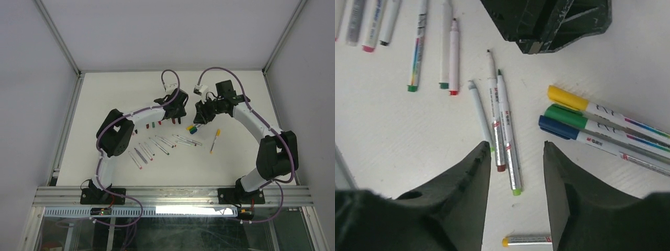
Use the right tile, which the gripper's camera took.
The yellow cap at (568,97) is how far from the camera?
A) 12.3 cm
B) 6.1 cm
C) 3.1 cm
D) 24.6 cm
D) 24.6 cm
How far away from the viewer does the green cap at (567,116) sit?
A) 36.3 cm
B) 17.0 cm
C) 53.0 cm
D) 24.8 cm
D) 24.8 cm
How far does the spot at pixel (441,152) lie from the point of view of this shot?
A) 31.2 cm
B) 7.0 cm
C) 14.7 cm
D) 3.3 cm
A) 31.2 cm
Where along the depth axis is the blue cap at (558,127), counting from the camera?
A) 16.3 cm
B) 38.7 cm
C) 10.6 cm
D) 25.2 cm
D) 25.2 cm
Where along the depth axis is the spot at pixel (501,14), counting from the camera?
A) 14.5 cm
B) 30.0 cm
A) 14.5 cm
